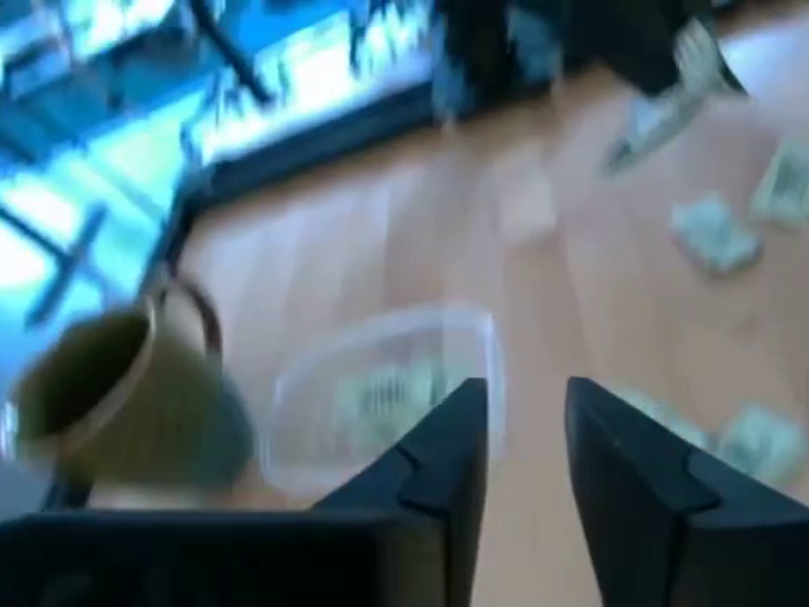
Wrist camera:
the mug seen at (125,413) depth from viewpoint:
279 mm.
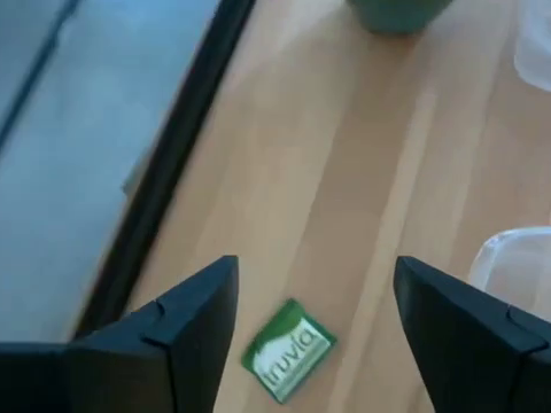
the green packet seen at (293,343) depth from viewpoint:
229 mm.
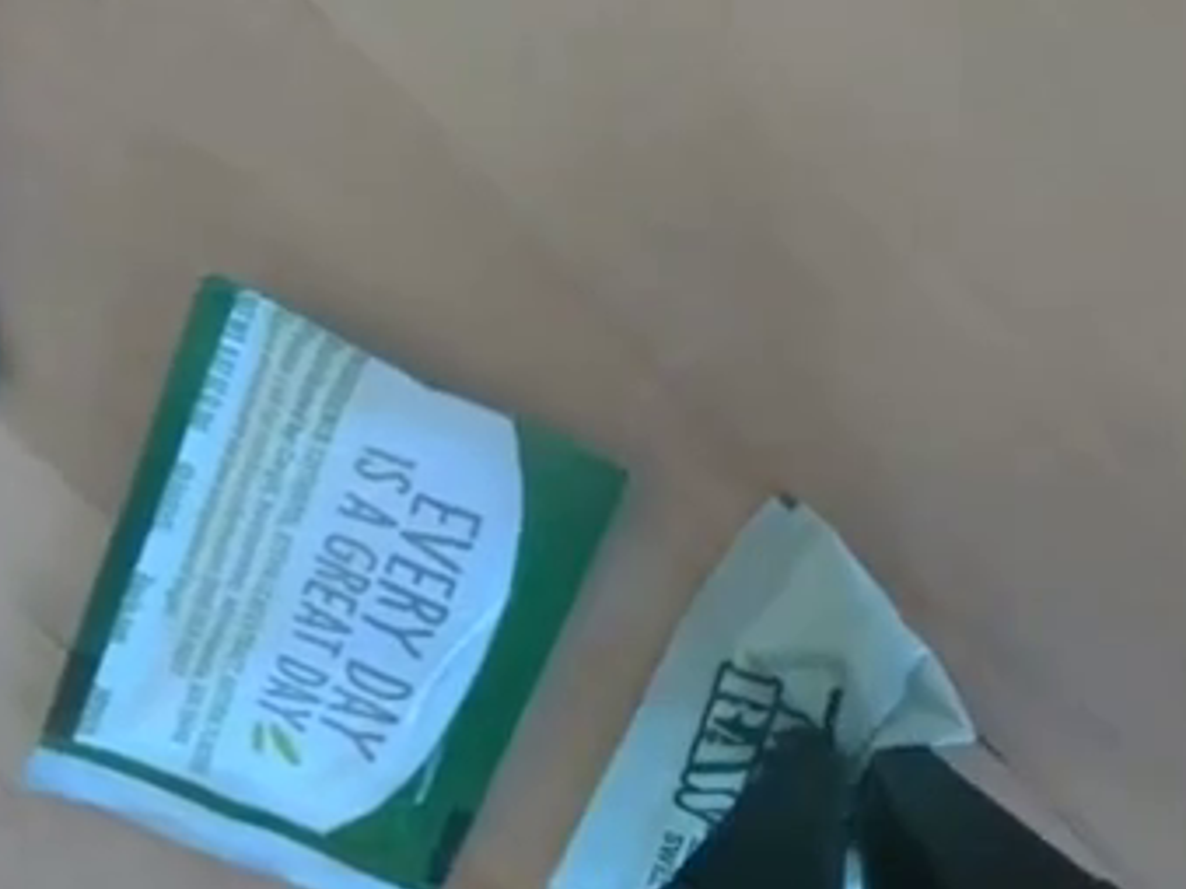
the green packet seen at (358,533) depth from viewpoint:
106 mm.
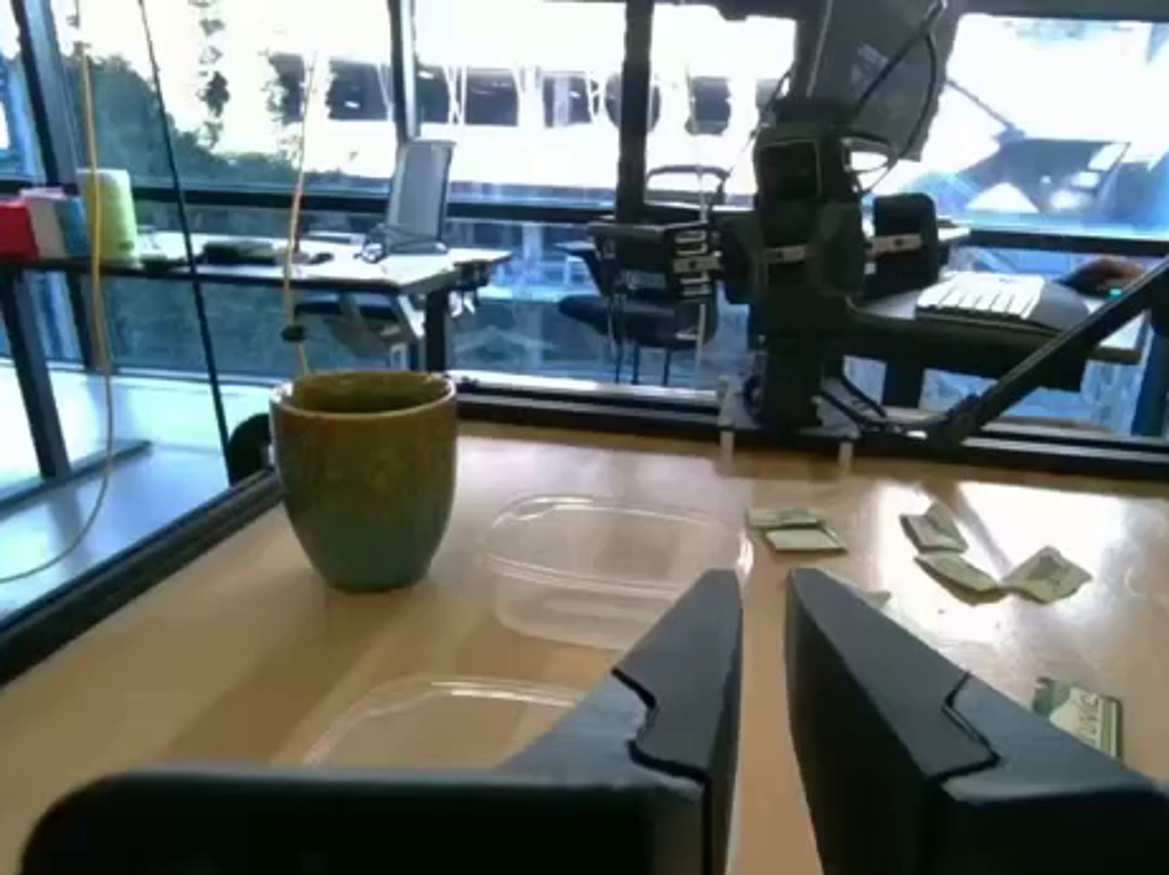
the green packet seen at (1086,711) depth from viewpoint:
400 mm.
